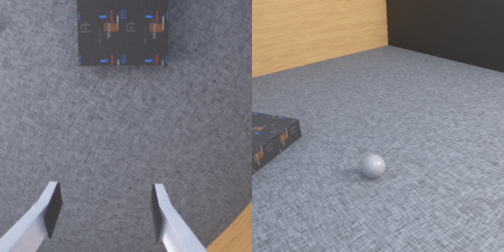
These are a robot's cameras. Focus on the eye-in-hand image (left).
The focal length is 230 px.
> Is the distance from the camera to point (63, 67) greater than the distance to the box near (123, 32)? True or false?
True
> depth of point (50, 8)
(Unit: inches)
15.2 in
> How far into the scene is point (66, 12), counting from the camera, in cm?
39.2 cm
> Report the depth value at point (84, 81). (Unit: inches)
17.4 in
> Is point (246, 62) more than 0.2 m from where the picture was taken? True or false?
True
